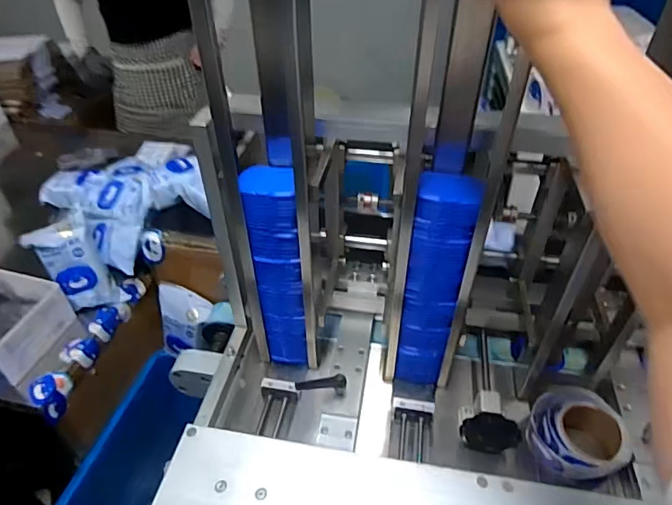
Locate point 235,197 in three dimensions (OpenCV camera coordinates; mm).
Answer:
(-117, -64, 540)

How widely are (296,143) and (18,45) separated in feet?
6.237

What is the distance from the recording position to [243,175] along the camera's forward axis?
0.547m

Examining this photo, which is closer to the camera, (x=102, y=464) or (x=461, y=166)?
(x=461, y=166)

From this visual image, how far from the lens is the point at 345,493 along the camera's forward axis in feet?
1.846

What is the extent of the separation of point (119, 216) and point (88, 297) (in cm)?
21.0

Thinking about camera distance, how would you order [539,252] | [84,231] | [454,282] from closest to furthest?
[454,282]
[539,252]
[84,231]

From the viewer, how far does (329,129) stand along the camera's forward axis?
59.5cm

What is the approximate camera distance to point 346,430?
0.618m

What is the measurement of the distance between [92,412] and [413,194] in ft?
3.149

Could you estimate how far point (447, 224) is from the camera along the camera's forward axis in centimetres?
52.2

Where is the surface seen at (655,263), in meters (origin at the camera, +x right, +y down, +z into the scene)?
(0.180, 0.006, 0.263)

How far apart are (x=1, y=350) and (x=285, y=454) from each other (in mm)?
647

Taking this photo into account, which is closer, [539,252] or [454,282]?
[454,282]

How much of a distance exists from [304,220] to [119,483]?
87.2 cm

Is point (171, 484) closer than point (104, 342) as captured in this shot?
Yes

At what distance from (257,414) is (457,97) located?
1.629 ft

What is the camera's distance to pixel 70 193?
1.381m

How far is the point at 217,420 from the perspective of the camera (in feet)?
2.202

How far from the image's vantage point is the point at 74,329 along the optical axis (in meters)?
1.057

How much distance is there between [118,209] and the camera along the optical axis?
3.726 ft

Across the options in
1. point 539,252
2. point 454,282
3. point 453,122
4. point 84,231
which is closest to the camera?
point 453,122

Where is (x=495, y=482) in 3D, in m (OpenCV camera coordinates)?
(0.192, 0.277, 0.563)
